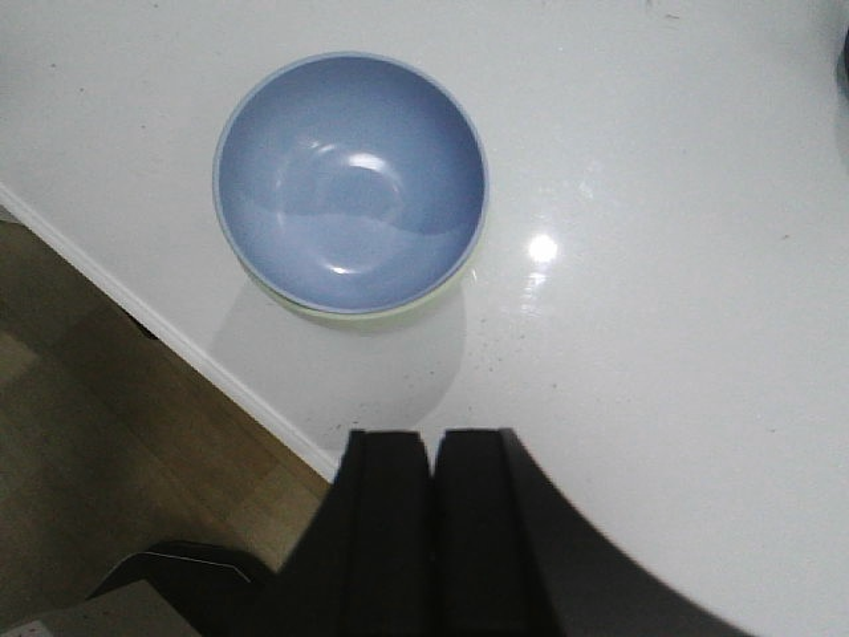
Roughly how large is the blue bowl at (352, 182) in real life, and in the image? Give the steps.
Physical size ~ 13.3 cm
Edge pixels: (214, 184), (484, 184)
Size in the image = 484 - 214 = 270 px
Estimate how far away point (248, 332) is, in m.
0.37
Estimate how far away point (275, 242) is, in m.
0.35
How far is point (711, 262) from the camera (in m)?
0.38
